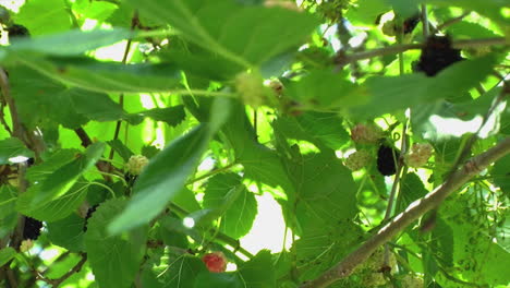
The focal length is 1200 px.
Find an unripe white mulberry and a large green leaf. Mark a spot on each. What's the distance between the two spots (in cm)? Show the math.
Unripe white mulberry: pixel (252, 88), depth ≈ 47.6 cm
Large green leaf: pixel (104, 74), depth ≈ 45.7 cm
Offset in the image plane ≈ 5.6 cm
Depth offset = 47.6 − 45.7 = 1.9 cm
Distance = √(offset in the image plane² + depth offset²) = √(5.6² + 1.9²) = 5.9 cm
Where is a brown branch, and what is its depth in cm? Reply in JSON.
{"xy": [124, 61], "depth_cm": 87.2}
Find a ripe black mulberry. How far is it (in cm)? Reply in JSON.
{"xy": [437, 55], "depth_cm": 57.6}
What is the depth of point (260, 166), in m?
0.772
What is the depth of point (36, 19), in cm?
100.0
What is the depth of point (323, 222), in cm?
82.6
